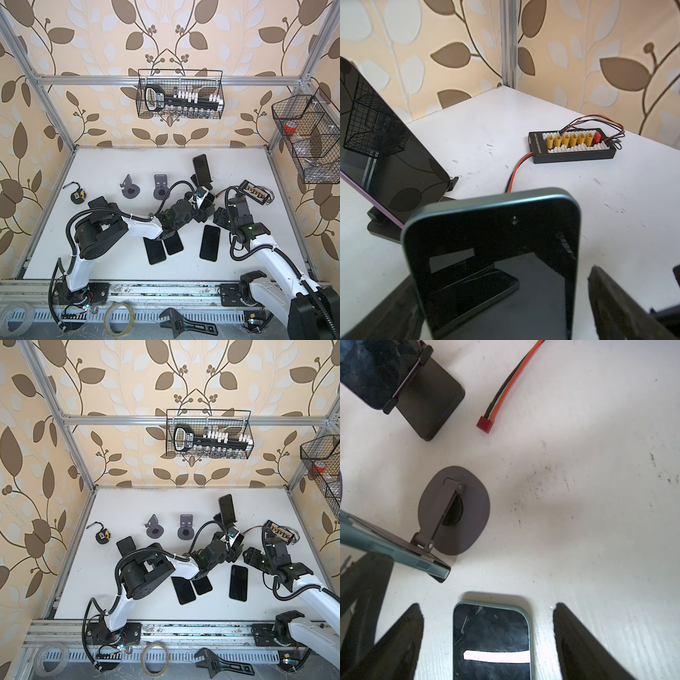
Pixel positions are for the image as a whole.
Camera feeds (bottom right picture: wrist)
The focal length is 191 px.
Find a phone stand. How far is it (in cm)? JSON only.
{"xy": [459, 516], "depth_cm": 19.1}
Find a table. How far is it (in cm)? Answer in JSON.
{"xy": [622, 516], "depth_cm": 14.4}
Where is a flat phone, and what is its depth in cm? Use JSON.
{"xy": [491, 633], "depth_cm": 16.1}
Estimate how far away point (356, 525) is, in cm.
8.7
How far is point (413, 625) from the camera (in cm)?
8.4
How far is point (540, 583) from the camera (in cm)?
15.9
